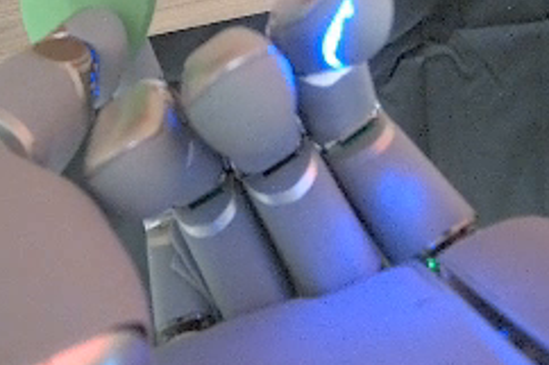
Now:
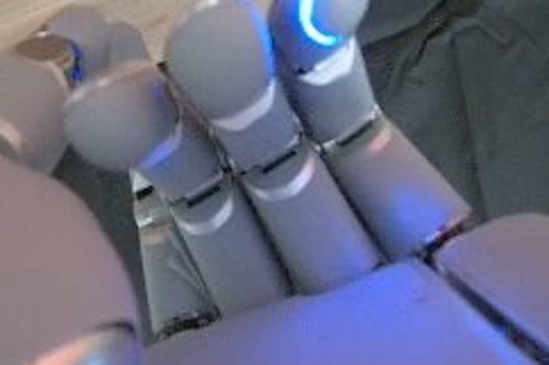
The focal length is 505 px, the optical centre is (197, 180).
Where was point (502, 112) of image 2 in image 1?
[459, 138]
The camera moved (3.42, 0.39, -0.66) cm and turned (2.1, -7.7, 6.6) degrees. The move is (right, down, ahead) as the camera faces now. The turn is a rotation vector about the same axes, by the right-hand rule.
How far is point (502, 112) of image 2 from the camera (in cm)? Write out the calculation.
In image 1: (459, 138)
Lens distortion: small
With the camera's turn undone = (459, 138) rotated by (-2.1, 7.7, -6.6) degrees = (545, 118)
Disparity in x = 545 - 502 = 43 px
Pixels from centre = 545 - 197 = 348 px
Depth = (focal length · move right - pixels from centre · move ahead) / disparity = (505 · 3.42 - 348 · (-0.66)) / 43 = (1727.1 - (-229.68)) / 43 = 1956.78 / 43 = 45.5 cm
